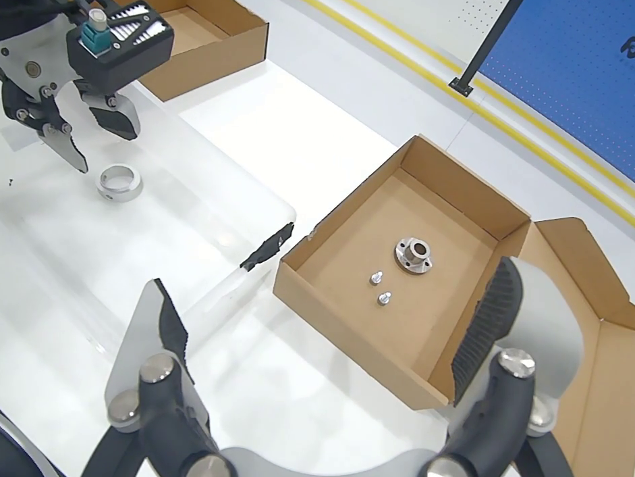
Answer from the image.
**Using depth, how far is the flanged metal hub seen at (415,254) from the black clip seen at (265,246)? A rough figure will do. Use a full sentence.**
Taking depth into account, the flanged metal hub and the black clip are 22 cm apart.

**Could you tell me the width of the flanged metal hub? A rough figure will do. Use a full sentence.**
The flanged metal hub is approximately 5 cm in width.

**Which is more close to camera, the black clip or the flanged metal hub? Use a full sentence.**
Of the two, the black clip and the flanged metal hub, the one nearest the camera is the black clip.

